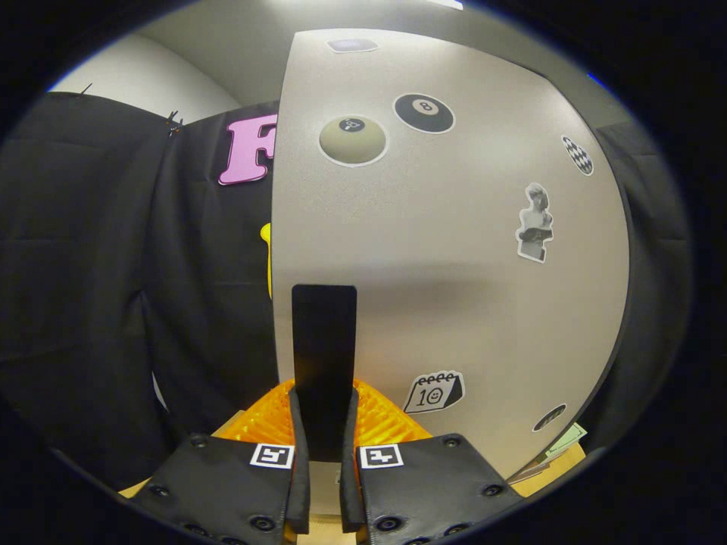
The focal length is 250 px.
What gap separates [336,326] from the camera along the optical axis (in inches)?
4.42

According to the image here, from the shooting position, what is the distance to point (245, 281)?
0.549 meters

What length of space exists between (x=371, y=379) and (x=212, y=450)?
0.117 metres

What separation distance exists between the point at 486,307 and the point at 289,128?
19.9 cm

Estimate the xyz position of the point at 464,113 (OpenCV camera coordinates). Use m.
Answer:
(0.089, -0.143, 0.143)

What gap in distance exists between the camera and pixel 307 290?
111 mm

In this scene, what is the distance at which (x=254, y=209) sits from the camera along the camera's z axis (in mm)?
538

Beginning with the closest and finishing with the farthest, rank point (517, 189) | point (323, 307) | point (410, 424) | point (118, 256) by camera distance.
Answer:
point (410, 424) < point (323, 307) < point (517, 189) < point (118, 256)

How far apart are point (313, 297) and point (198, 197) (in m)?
0.633

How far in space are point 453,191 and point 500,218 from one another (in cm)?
4.1

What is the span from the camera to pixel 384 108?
0.470 feet

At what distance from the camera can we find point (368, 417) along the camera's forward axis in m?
0.092

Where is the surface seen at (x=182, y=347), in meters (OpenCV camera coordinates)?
(-0.520, 0.251, 0.532)

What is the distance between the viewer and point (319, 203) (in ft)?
0.469

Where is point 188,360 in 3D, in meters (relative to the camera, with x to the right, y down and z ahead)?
(-0.510, 0.302, 0.536)

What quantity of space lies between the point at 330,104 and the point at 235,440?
0.231m

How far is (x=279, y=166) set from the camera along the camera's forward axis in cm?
14.1

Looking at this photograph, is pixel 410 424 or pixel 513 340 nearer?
pixel 410 424

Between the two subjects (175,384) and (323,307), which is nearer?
(323,307)

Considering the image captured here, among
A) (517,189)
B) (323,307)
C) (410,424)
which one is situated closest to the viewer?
(410,424)

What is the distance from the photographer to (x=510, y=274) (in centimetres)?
15.1

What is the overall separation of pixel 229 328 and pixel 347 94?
2.059ft
